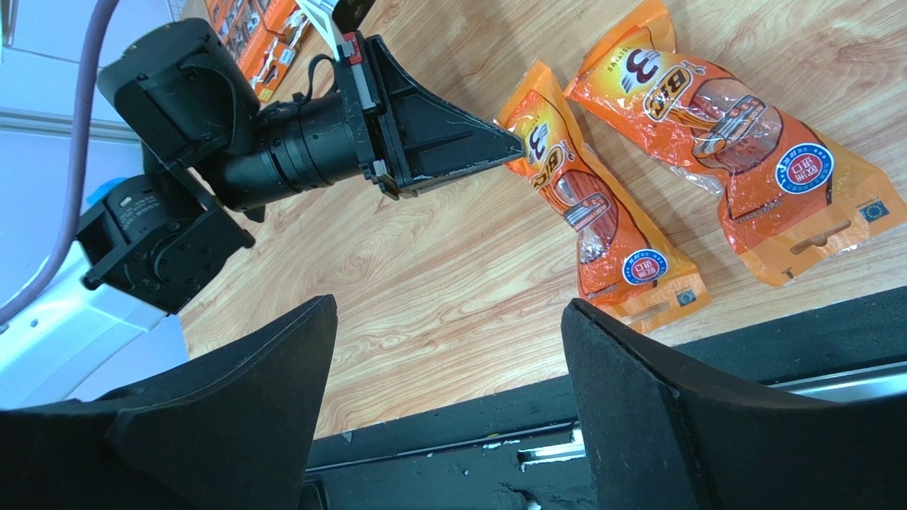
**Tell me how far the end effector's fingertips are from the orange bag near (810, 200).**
approximately 20.0 cm

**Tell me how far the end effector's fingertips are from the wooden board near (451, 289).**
approximately 25.6 cm

